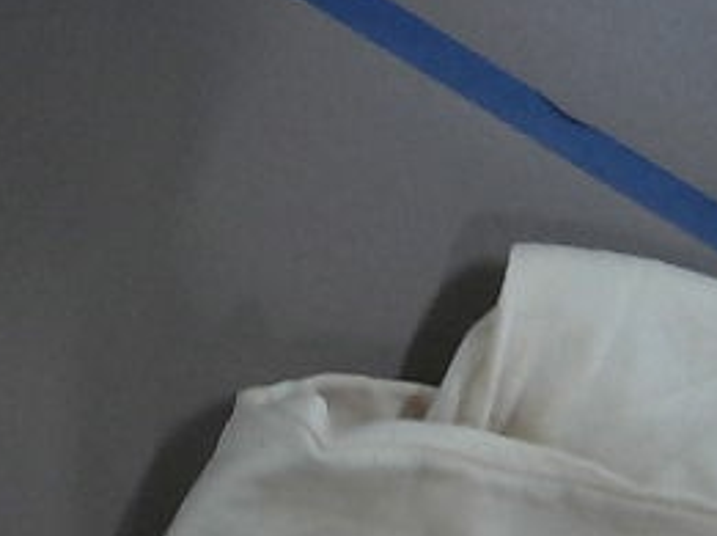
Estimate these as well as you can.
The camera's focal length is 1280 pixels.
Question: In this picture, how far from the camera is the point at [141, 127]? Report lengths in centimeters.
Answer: About 24.8 centimeters.

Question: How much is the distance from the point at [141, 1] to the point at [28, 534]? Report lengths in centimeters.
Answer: About 10.3 centimeters.

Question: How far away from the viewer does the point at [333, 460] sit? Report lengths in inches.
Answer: About 9.5 inches.

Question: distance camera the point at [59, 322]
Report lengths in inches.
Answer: About 9.5 inches.

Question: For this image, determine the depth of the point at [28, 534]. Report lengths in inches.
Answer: About 9.4 inches.

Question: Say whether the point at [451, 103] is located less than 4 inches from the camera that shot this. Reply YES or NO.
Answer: NO.

